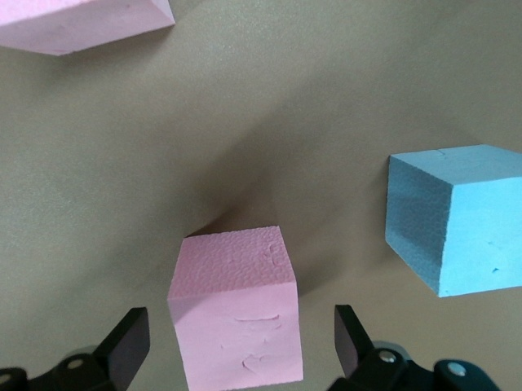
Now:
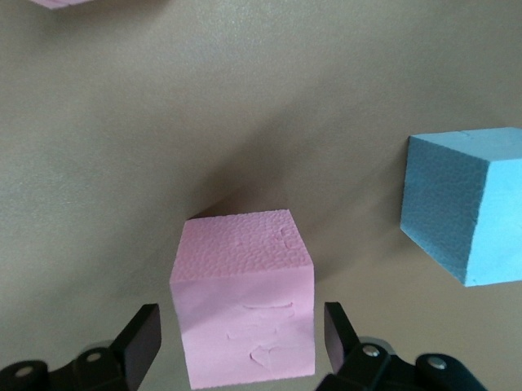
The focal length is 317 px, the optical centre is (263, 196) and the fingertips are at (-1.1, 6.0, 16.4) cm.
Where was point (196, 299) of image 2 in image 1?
[191, 314]
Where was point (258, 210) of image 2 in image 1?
[250, 227]
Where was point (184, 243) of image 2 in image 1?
[181, 261]
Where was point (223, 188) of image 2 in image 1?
[217, 208]
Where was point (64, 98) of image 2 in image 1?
[70, 132]
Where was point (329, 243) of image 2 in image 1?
[319, 255]
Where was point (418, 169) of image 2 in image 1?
[398, 187]
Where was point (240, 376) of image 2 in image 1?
[234, 382]
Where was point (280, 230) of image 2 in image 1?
[269, 247]
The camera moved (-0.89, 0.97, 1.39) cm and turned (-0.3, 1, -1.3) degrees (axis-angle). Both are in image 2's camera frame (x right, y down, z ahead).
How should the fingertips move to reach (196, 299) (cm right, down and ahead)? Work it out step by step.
In image 1: (191, 314)
Lens distortion: small
With the camera's turn undone = (191, 314) rotated by (0.3, -1, 1.3) degrees = (183, 311)
Parallax in x = 183 - 196 = -13 px
Pixels from centre = 183 - 263 = -80 px
Depth = (focal length · move right - pixels from centre · move ahead) / parallax = (317 · (-0.89) - (-80) · 1.39) / (-13) = (-282.13 - (-111.2)) / (-13) = -170.93 / (-13) = 13.1 cm
Right of the camera = (x - centre x) · depth / focal length = (196 - 263) · 13.1 / 317 = -2.8 cm
Down from the camera = (y - centre y) · depth / focal length = (299 - 196) · 13.1 / 317 = 4.3 cm
Offset = (right, down, depth) - fingertips = (-2.8, 4.3, 13.1) - (-1.1, 6.0, 16.4) = (-1.7, -1.7, -3.3) cm
If I closed now, would that point be between the fingertips? no
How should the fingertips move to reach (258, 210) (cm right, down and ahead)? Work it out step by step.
In image 1: (250, 227)
Lens distortion: small
With the camera's turn undone = (250, 227) rotated by (0.3, -1, 1.3) degrees = (244, 225)
Parallax in y = 225 - 210 = 15 px
Pixels from centre = 225 - 196 = 29 px
Depth = (focal length · move down - pixels from centre · move ahead) / parallax = (317 · 0.97 - 29 · 1.39) / 15 = (307.49 - 40.31) / 15 = 267.18 / 15 = 17.8 cm
Right of the camera = (x - centre x) · depth / focal length = (258 - 263) · 17.8 / 317 = -0.3 cm
Down from the camera = (y - centre y) · depth / focal length = (210 - 196) · 17.8 / 317 = 0.8 cm
Offset = (right, down, depth) - fingertips = (-0.3, 0.8, 17.8) - (-1.1, 6.0, 16.4) = (0.8, -5.2, 1.4) cm
If I closed now, would that point be between the fingertips? no
